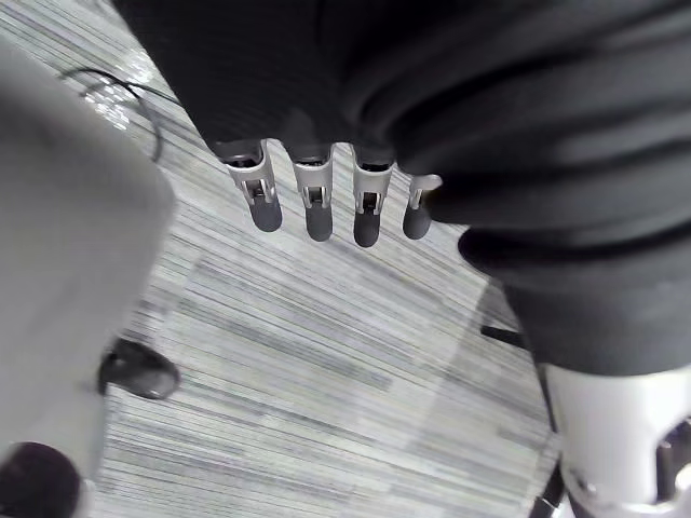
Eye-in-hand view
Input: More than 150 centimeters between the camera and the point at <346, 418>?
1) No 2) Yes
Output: 1)
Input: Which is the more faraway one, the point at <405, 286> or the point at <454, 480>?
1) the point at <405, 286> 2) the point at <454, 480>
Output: 2)
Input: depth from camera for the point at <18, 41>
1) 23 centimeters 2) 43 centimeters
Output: 2)
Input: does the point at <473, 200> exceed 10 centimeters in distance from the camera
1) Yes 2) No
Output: 2)
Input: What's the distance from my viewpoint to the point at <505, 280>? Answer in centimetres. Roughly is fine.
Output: 6 centimeters
